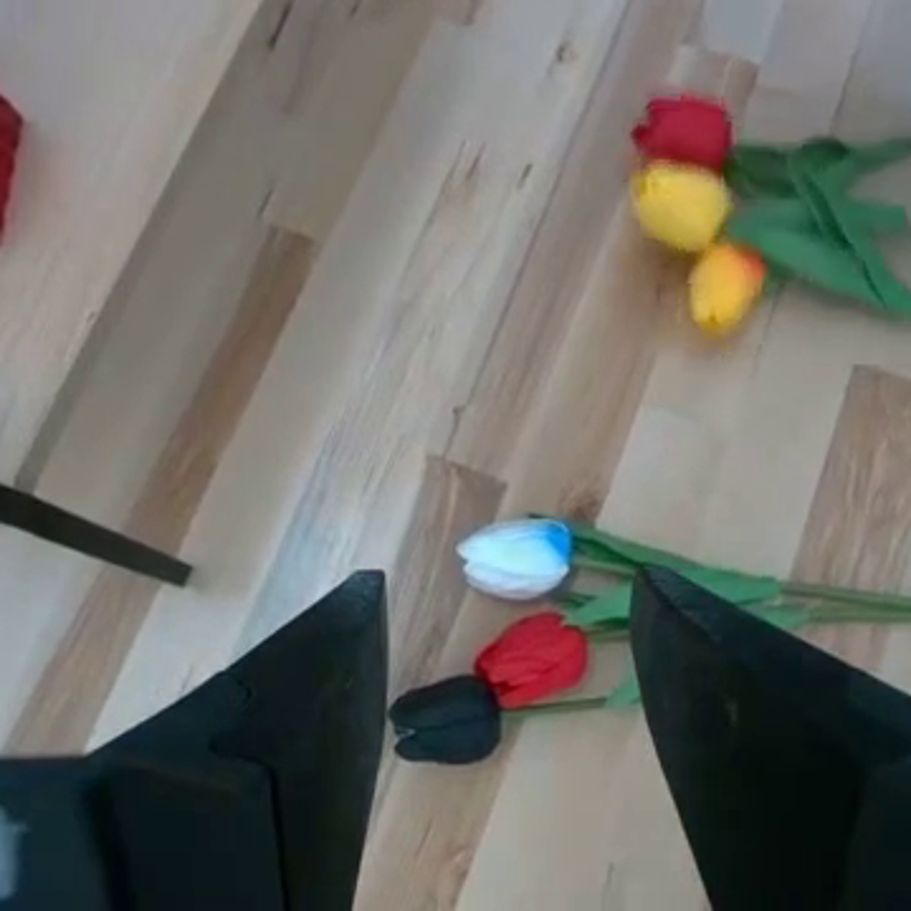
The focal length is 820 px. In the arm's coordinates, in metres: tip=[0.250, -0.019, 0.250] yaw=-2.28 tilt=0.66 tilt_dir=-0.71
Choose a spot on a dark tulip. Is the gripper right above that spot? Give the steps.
Dark tulip: at (446, 712)
Going straight down, the gripper lands at: (474, 686)
Error right in the picture ≈ -0.011 m
Error up in the picture ≈ -0.010 m
Picture right, in the arm's axes = (cos(yaw), sin(yaw)) = (cos(-2.28), sin(-2.28)) = (-0.651, -0.759)
Picture up, in the arm's axes = (-sin(yaw), cos(yaw)) = (0.759, -0.651)
Move = error right × picture right + error up × picture up = -0.011 × (-0.651, -0.759) + (-0.010) × (0.759, -0.651) = (0.000, 0.015) m
New position = tip + move = (0.250, -0.019) + (0.000, 0.015) = (0.250, -0.004) m
Distance to move = √(0.000² + 0.015²) = 0.015 m
Lined up (within 0.02 m)? 0.015 < 0.02, so yes
